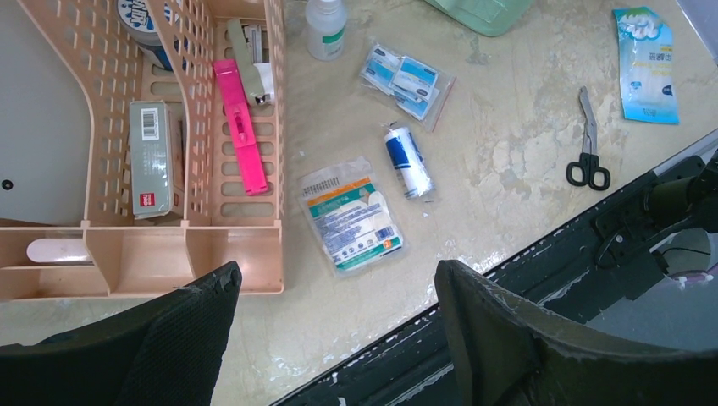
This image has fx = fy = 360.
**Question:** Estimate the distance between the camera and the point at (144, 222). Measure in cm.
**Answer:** 37.0 centimetres from the camera.

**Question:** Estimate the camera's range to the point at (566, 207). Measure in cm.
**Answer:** Roughly 47.2 centimetres from the viewpoint.

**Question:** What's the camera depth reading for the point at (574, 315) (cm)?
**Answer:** 44.0 centimetres from the camera.

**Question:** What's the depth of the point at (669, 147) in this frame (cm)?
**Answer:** It's roughly 51.1 centimetres from the lens.

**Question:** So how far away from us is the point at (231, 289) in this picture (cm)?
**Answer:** I'd estimate 13.6 centimetres.

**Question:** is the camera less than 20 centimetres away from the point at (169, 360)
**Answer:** Yes

